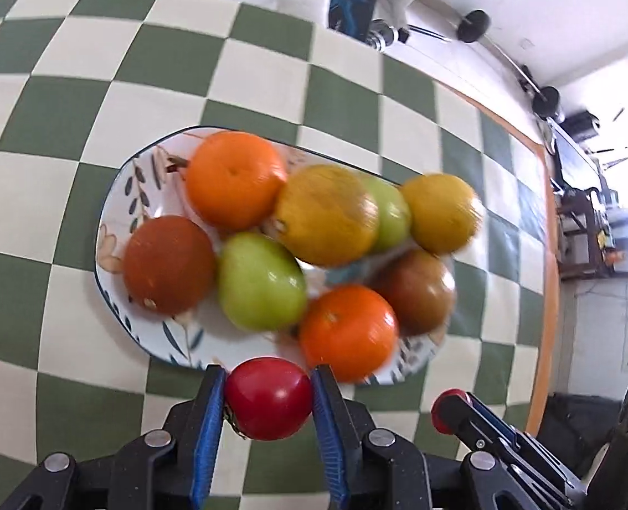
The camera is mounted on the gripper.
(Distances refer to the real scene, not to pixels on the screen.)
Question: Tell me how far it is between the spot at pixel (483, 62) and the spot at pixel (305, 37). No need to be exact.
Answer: Around 2.25m.

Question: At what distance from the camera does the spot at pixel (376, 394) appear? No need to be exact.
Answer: It's roughly 0.26m from the lens.

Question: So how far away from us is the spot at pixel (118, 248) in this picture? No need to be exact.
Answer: Roughly 0.18m from the viewpoint.

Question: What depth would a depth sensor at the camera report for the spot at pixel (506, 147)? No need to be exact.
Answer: Somewhere near 0.41m.

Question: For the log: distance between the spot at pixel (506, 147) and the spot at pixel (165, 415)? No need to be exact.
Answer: Estimated: 0.50m.

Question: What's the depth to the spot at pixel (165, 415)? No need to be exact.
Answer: About 0.19m from the camera.

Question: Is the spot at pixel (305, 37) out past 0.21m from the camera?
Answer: Yes

